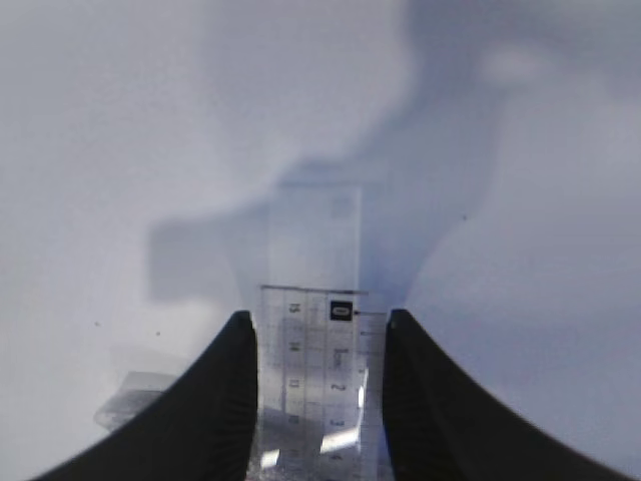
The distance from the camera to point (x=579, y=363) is 13 centimeters.
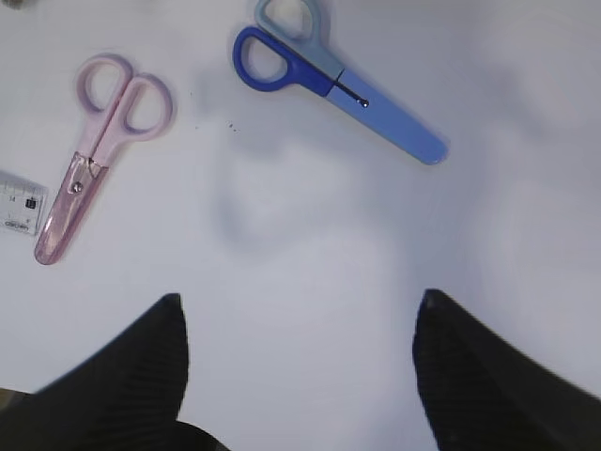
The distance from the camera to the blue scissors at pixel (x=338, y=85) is 24 centimeters.
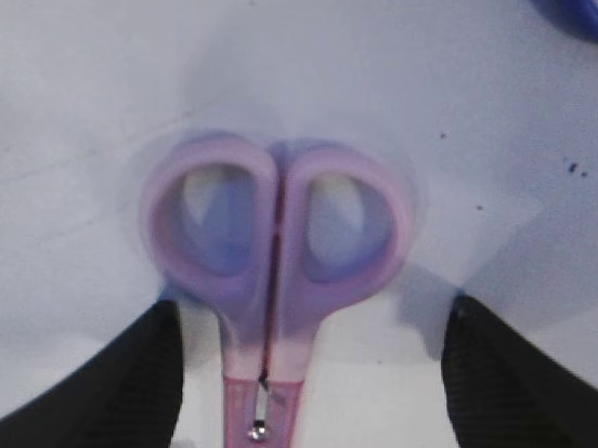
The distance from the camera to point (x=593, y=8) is 8 centimeters.
